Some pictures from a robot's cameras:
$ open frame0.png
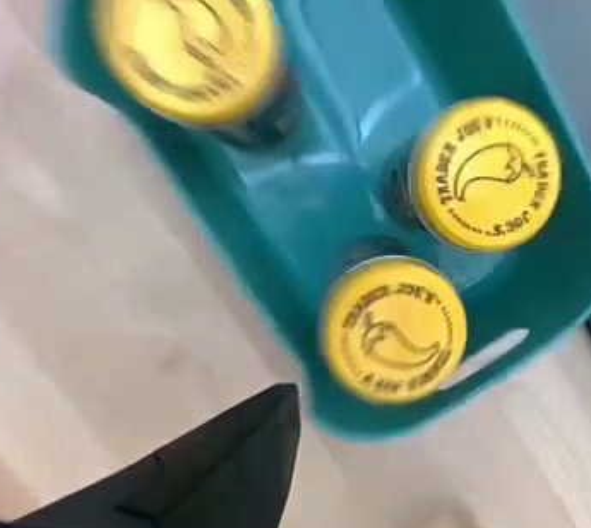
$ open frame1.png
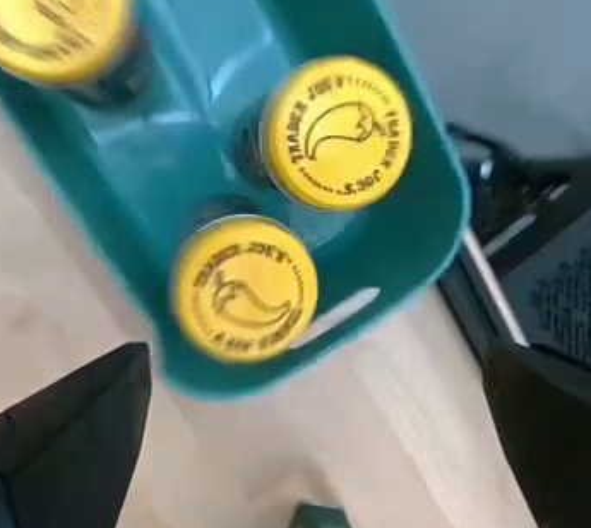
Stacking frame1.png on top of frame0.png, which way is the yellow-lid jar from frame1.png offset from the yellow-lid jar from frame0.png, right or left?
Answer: Left
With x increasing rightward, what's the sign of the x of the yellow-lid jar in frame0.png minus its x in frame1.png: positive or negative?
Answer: Positive
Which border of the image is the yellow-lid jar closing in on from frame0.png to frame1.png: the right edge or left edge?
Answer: Left edge
